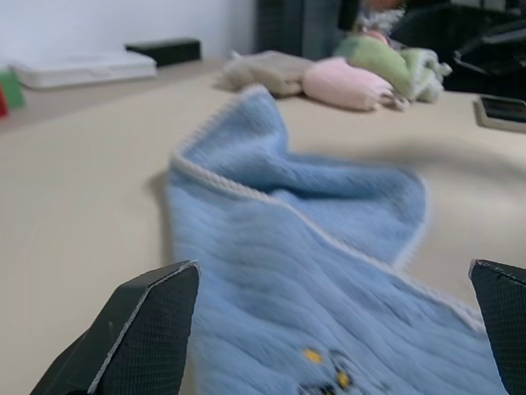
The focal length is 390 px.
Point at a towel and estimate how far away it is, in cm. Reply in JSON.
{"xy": [345, 86], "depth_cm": 56.4}
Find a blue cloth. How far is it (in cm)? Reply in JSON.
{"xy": [336, 369], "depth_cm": 16.3}
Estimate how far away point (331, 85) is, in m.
0.573
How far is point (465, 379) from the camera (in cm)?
17.3
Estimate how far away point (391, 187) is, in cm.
32.1
